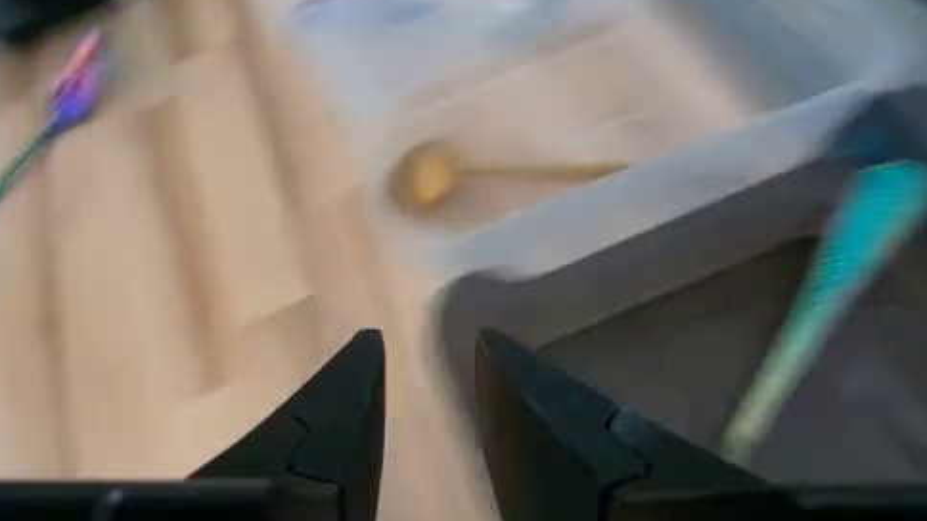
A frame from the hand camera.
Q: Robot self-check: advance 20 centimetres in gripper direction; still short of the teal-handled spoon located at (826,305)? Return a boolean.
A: False
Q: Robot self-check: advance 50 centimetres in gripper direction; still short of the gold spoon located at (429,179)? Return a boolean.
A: False
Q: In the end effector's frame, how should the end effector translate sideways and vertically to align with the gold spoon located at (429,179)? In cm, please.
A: Right by 1.5 centimetres and down by 2.5 centimetres
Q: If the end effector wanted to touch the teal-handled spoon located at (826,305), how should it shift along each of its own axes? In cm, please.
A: Right by 15.1 centimetres, down by 4.3 centimetres and forward by 10.6 centimetres
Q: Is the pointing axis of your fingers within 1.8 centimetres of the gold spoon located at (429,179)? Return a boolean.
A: False
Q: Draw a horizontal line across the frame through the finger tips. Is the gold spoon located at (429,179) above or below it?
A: Above
